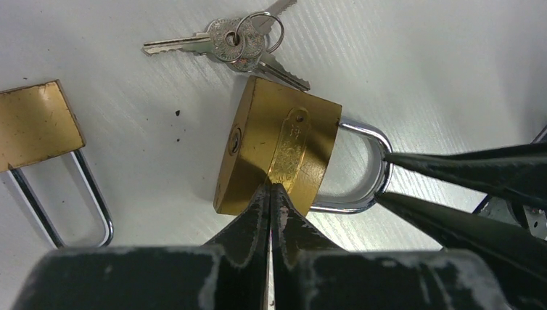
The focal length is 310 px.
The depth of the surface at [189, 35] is 5 in.
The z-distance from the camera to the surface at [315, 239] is 3 in.
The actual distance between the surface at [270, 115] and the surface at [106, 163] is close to 3 in.
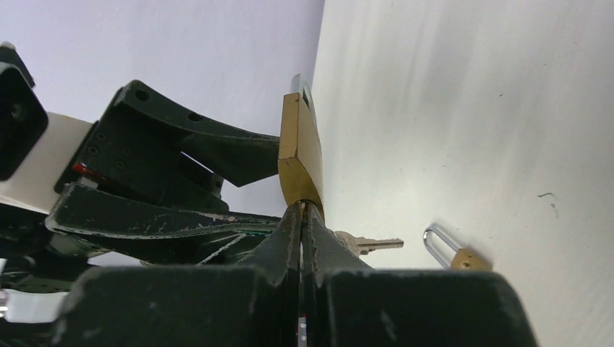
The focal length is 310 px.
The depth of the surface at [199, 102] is 29 in.
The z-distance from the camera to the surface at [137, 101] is 7 in.
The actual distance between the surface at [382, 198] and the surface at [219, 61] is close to 20 in.
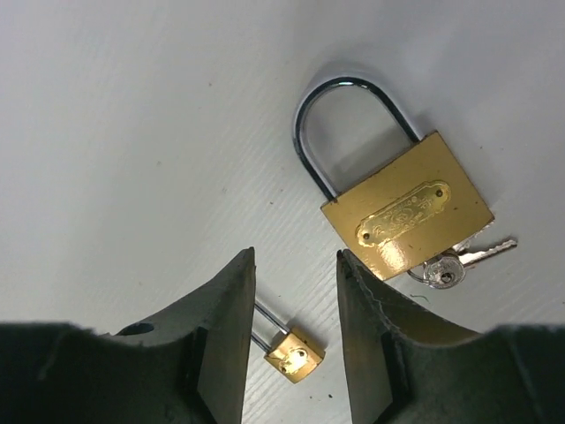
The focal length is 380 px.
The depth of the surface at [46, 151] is 10 in.
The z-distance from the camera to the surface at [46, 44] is 9 in.
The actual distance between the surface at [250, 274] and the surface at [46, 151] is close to 8 in.
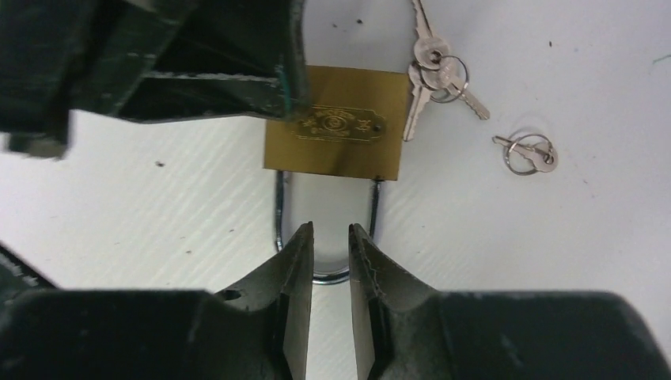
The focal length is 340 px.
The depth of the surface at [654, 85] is 7 in.
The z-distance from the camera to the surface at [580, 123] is 7 in.
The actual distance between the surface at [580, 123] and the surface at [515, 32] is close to 2 in.
